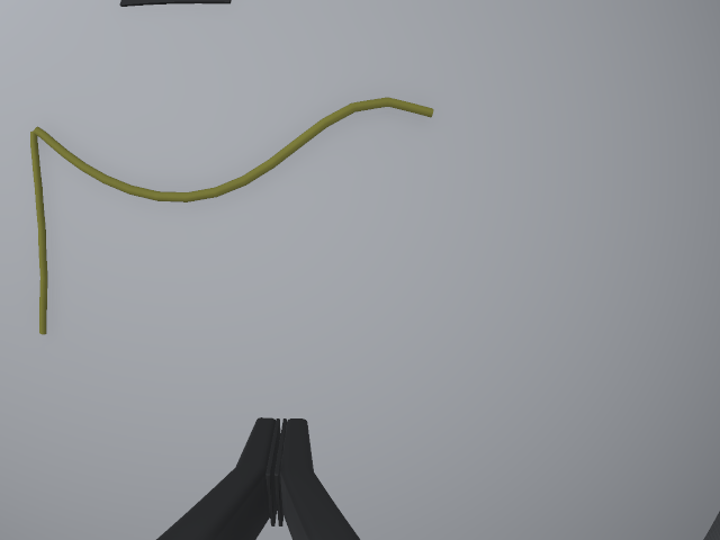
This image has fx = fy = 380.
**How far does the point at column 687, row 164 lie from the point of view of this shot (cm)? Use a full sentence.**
The point at column 687, row 164 lies at roughly 18.4 cm from the camera.

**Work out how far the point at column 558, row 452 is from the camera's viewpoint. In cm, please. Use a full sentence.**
The z-distance from the camera to the point at column 558, row 452 is 20.1 cm.

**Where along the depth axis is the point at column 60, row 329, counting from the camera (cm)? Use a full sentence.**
Looking through the camera, the point at column 60, row 329 is about 15.4 cm away.

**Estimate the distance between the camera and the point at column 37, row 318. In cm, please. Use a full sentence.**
The camera is separated from the point at column 37, row 318 by 15.2 cm.

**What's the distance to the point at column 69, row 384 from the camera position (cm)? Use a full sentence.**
From the viewpoint of this photo, the point at column 69, row 384 is 15.9 cm away.

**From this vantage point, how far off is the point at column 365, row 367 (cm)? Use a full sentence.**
Measured from the camera, the point at column 365, row 367 is 17.5 cm away.

